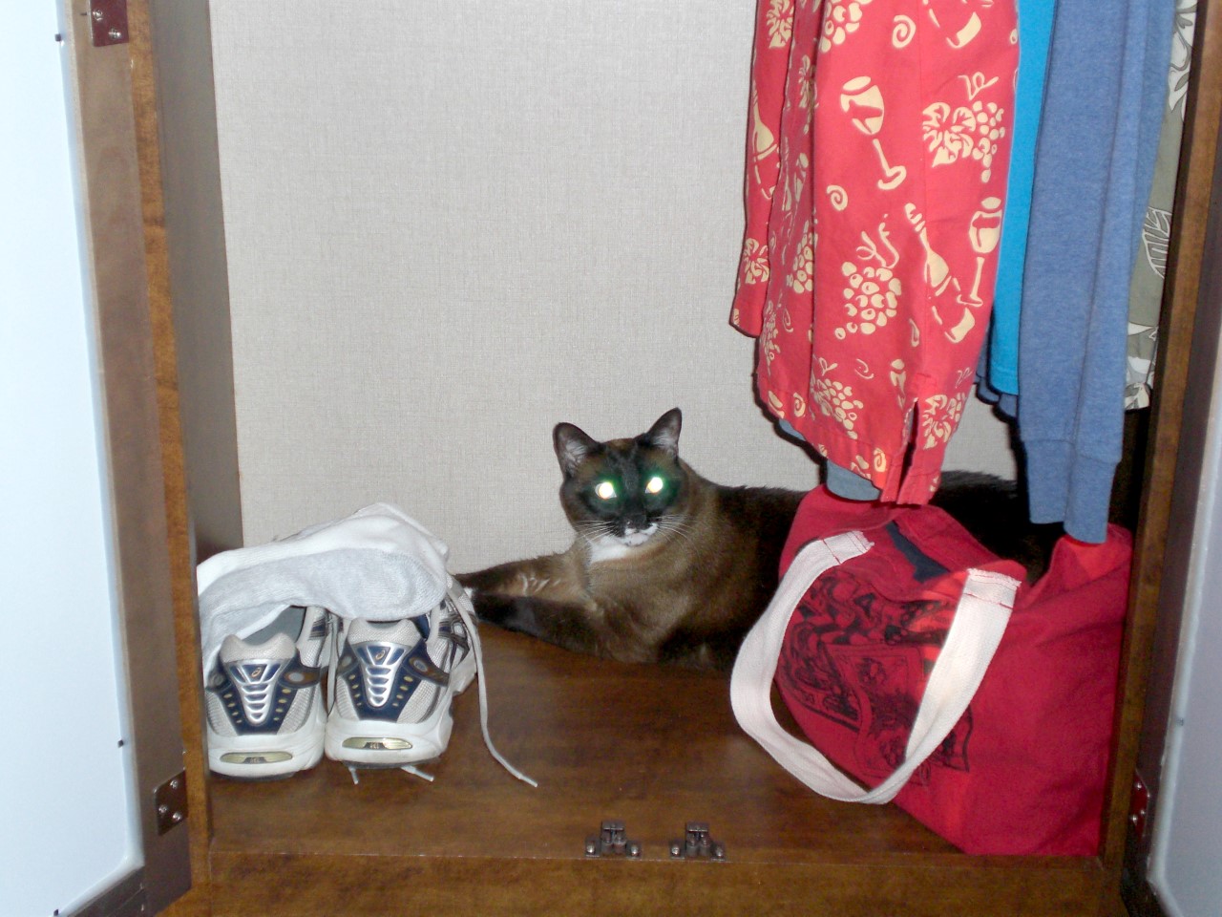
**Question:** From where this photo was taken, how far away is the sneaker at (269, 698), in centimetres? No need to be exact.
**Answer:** approximately 120 cm

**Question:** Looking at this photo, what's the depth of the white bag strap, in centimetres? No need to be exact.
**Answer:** approximately 111 cm

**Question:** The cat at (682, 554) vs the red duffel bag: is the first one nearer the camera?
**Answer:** no

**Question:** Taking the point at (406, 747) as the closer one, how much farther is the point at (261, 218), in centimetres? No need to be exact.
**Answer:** approximately 21 cm

